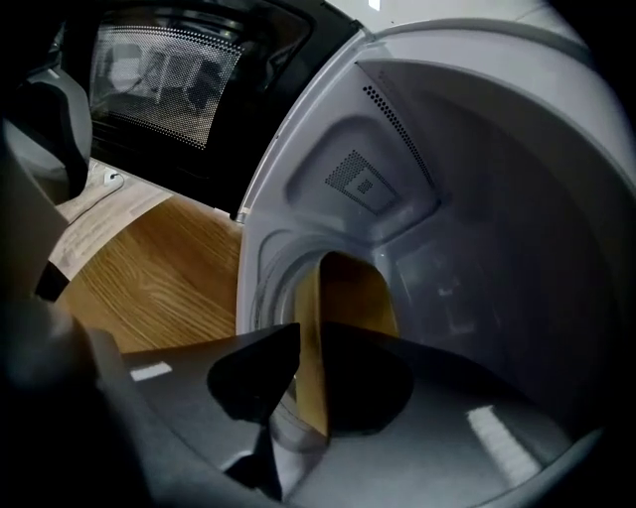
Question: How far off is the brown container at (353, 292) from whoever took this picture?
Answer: 14.9 centimetres

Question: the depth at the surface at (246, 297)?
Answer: 13.0 centimetres

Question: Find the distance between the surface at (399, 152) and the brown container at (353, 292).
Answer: 15.9 centimetres

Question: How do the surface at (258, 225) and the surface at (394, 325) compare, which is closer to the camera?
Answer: the surface at (394, 325)

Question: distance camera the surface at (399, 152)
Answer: 13.2 centimetres

